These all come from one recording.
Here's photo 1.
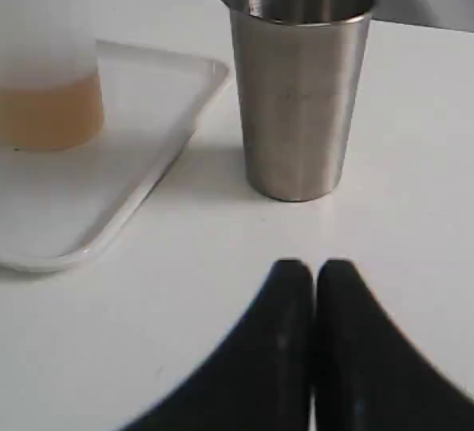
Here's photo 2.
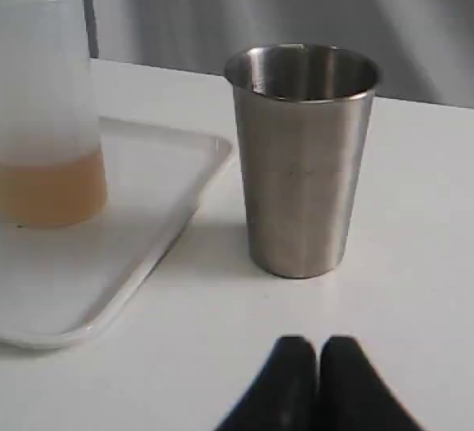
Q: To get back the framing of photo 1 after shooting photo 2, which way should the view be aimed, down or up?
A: down
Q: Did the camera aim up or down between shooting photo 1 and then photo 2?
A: up
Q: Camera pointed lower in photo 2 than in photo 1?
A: no
